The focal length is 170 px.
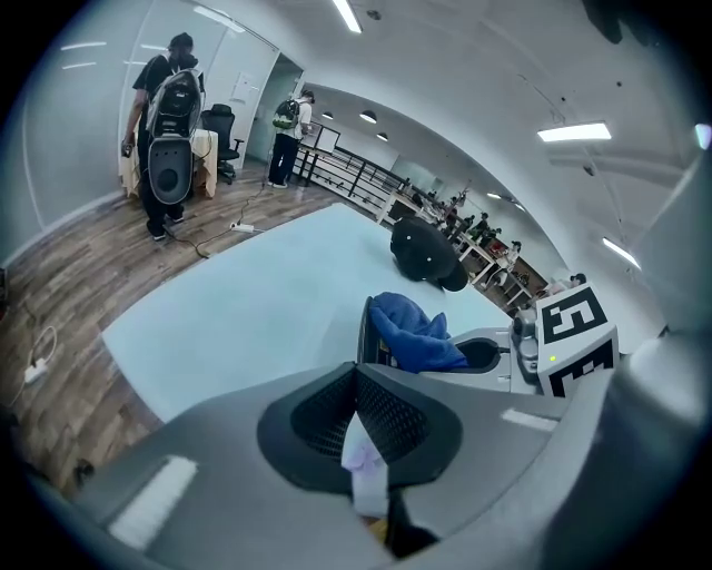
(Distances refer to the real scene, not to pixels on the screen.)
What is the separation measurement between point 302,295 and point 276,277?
0.050 meters

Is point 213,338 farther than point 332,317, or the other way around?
point 332,317

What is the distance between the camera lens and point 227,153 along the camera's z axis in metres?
1.637

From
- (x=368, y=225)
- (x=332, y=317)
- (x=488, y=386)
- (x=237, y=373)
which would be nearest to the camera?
(x=488, y=386)

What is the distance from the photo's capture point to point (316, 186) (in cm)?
337.0

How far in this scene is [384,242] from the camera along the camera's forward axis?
579mm

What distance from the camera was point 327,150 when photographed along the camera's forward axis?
2.631 metres

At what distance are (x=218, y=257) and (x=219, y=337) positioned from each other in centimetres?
13.3

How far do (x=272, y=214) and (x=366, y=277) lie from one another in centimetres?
197.9

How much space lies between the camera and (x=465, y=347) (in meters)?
0.176

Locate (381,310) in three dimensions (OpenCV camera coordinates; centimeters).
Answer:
(3.4, 4.0, 22.3)

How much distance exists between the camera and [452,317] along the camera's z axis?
431mm

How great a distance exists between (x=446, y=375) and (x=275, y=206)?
244.7cm

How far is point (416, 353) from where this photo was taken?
0.177 meters

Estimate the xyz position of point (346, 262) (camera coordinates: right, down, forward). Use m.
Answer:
(-0.020, -0.042, 0.374)

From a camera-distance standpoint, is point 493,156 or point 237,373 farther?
point 493,156

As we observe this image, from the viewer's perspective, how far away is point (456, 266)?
418 millimetres
